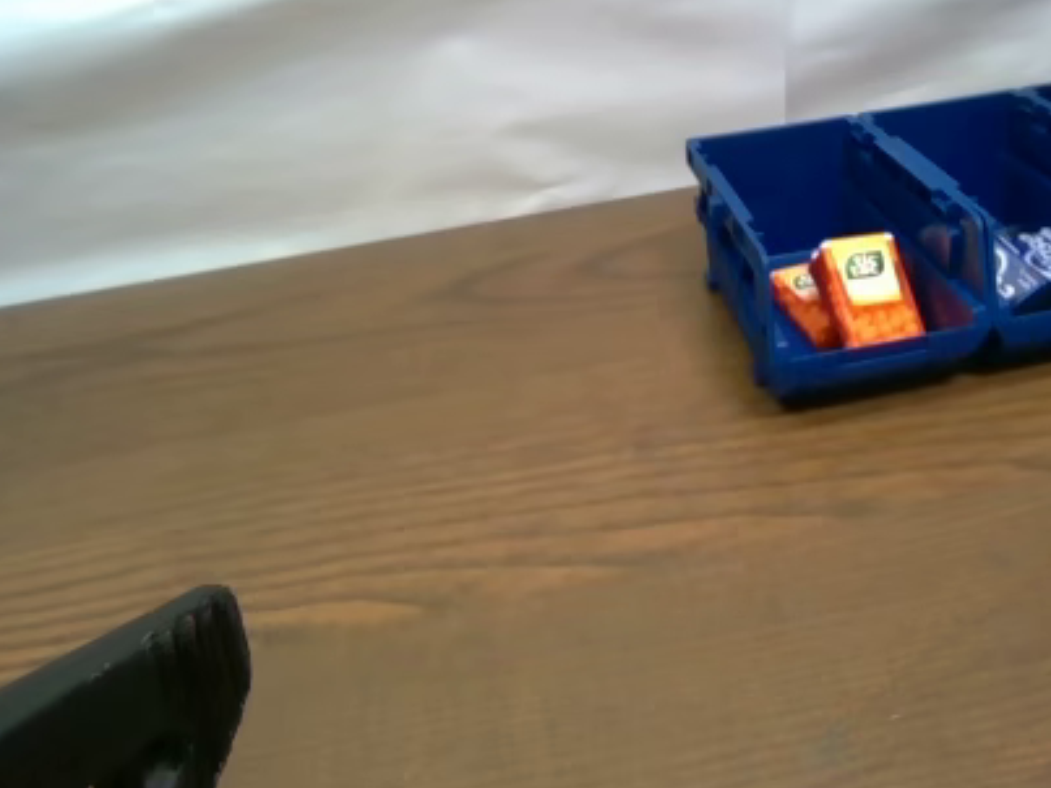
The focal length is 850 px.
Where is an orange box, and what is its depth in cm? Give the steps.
Pixel: (859, 275)
Opposite edges: (848, 239), (882, 343)
Size in the image = sqrt((882 - 848)**2 + (343 - 239)**2) = 109 px
Actual size ~ 5.3 cm
Distance from the camera = focal length * actual size / size in the image = 850 * 5.3 / 109 = 41.3 cm
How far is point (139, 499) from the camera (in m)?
0.393
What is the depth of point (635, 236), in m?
0.570
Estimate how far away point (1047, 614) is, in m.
0.285
